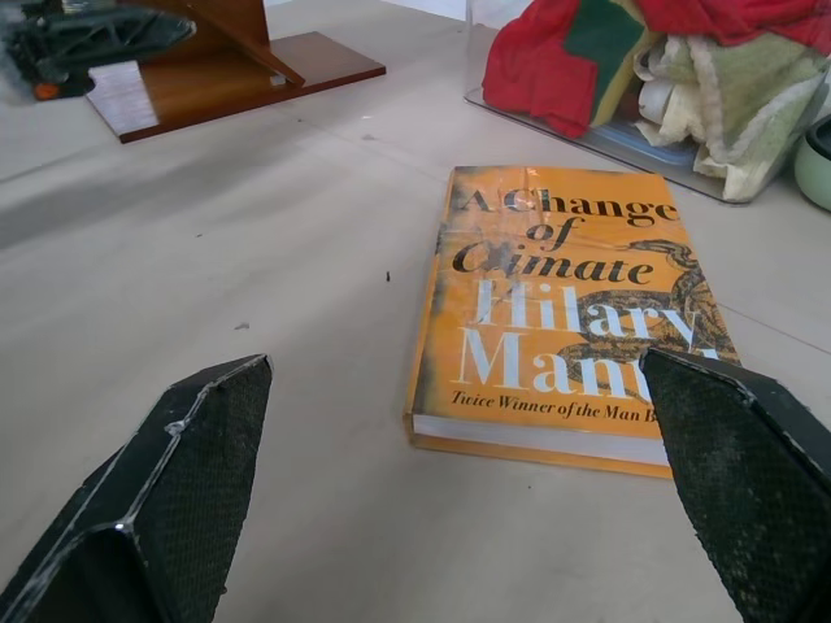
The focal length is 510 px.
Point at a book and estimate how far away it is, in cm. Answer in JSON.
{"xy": [566, 269], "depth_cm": 29.5}
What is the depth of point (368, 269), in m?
0.336
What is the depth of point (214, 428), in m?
0.076
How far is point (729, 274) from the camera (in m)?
0.331
